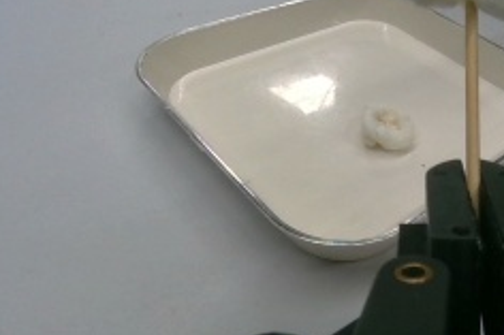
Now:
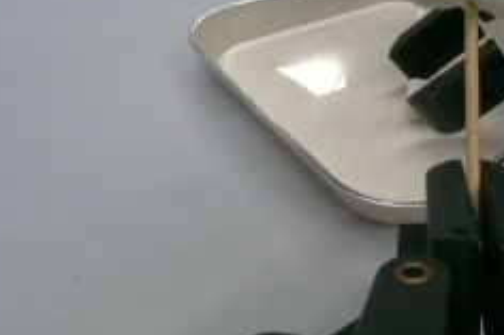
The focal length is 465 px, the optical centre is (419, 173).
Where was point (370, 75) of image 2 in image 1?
[331, 99]
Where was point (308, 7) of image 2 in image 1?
[267, 30]
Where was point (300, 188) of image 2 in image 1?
[247, 225]
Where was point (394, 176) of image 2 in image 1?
[347, 207]
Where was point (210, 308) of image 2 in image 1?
out of view
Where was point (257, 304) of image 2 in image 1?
out of view
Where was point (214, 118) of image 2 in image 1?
[162, 151]
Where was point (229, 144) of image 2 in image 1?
[175, 179]
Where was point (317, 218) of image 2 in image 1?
[263, 257]
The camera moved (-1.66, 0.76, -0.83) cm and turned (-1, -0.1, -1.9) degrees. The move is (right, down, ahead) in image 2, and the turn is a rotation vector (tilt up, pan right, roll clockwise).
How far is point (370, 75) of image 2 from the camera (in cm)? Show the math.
Match in image 1: (331, 99)
Lens distortion: small
With the camera's turn undone = (331, 99) rotated by (1, 0.1, 1.9) degrees = (334, 88)
Disparity in x = 334 − 370 = -36 px
Pixels from centre = 334 − 419 = -85 px
Depth = (focal length × move right − pixels from centre × move ahead) ÷ disparity = (465 × (-1.66) − (-85) × (-0.83)) ÷ (-36) = (-771.9 − 70.55) ÷ (-36) = -842.45 ÷ (-36) = 23.4 cm
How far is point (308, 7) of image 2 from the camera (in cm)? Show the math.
Match in image 1: (267, 30)
Lens distortion: small
With the camera's turn undone = (267, 30) rotated by (1, 0.1, 1.9) degrees = (272, 16)
Disparity in x = 272 − 308 = -36 px
Pixels from centre = 272 − 419 = -147 px
Depth = (focal length × move right − pixels from centre × move ahead) ÷ disparity = (465 × (-1.66) − (-147) × (-0.83)) ÷ (-36) = (-771.9 − 122.01) ÷ (-36) = -893.91 ÷ (-36) = 24.8 cm
